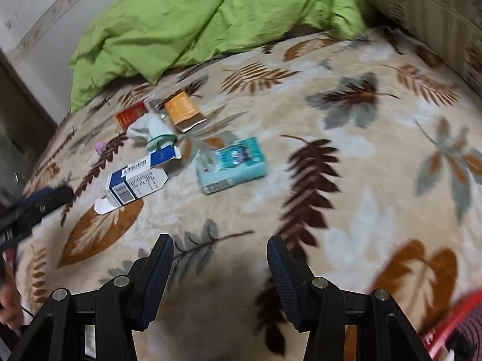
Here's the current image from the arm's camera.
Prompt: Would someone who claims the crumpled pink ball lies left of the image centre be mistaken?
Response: No.

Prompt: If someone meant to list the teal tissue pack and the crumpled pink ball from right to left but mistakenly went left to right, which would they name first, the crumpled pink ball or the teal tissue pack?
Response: The crumpled pink ball.

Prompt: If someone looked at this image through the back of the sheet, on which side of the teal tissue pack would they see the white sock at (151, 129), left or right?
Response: Right.

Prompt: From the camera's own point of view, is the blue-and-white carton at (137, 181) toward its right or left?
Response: Left.

